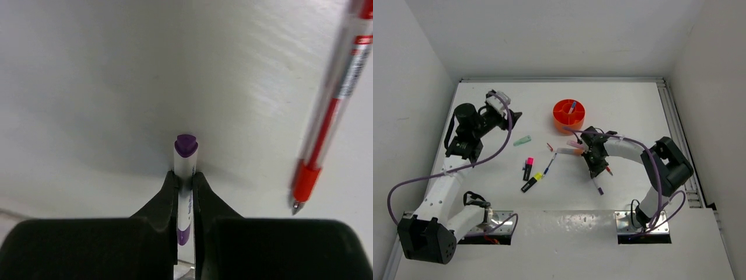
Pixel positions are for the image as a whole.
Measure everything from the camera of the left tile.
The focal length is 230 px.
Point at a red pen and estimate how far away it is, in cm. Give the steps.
Location: (332, 111)
Opposite edges: (316, 102), (344, 111)
Span in the image = sqrt((344 - 316)**2 + (111 - 102)**2) = 29 px
Real span ~ 1.3 cm
Distance from the camera = focal length * real span / span in the image = 230 * 1.3 / 29 = 10.3 cm
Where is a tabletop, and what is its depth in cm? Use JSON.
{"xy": [88, 70], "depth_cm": 10.6}
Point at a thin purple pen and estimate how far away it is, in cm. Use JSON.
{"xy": [185, 154], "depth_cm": 12.8}
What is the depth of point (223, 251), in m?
0.044
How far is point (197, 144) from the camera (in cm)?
13.1
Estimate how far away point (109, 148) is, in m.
0.141
